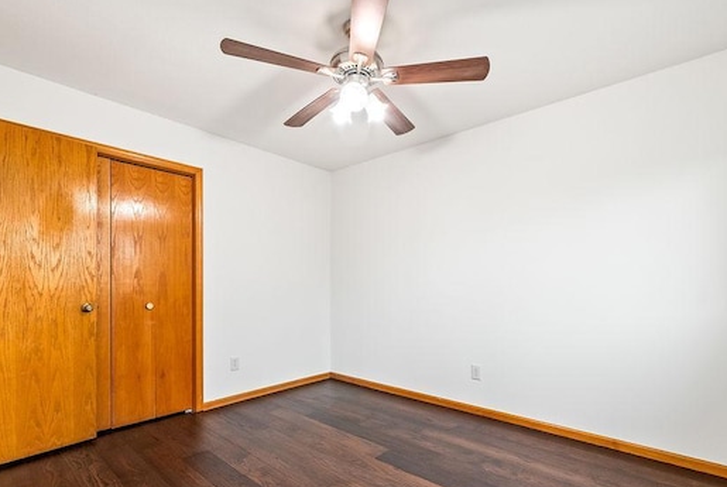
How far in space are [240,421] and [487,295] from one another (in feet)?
7.57

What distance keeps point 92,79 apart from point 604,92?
353 cm

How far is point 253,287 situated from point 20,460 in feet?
6.50

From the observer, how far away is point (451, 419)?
2900 mm

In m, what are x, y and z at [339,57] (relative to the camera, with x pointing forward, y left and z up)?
(1.99, 0.13, 1.00)

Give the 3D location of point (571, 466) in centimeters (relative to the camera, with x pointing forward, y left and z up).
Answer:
(215, -128, -138)

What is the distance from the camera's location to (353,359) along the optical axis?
4020mm

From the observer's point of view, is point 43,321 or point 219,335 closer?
point 43,321

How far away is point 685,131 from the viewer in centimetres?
230

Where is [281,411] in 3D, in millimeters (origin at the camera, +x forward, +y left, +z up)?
(3048, 717, -1478)

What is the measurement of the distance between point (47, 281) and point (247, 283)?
1.53m

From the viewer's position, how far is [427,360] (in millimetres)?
3399

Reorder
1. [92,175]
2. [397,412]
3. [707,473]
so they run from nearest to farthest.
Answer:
[707,473]
[92,175]
[397,412]

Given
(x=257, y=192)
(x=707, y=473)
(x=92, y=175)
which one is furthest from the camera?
(x=257, y=192)

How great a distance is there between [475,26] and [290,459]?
2757mm

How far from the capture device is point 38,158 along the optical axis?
232 cm

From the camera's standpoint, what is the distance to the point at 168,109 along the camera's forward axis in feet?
9.43

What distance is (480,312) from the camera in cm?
309

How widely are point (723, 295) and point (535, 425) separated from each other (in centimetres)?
148

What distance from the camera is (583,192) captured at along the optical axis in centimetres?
265

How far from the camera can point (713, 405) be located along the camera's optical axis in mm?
2091

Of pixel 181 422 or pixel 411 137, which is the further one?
pixel 411 137
